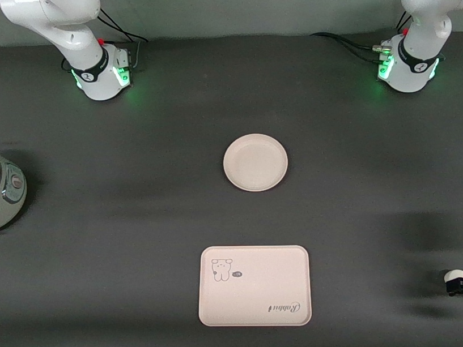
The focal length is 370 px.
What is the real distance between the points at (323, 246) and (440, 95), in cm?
65.3
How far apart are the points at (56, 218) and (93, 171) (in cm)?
17.8
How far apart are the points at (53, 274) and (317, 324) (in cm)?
75.7
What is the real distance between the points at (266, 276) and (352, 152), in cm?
47.5
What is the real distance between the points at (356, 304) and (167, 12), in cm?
111.5
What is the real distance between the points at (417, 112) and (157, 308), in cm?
100.6
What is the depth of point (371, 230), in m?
1.066
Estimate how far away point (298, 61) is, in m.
1.274
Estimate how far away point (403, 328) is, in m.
0.971
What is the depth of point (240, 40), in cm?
132.2
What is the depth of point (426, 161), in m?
1.134
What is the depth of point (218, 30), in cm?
133.5
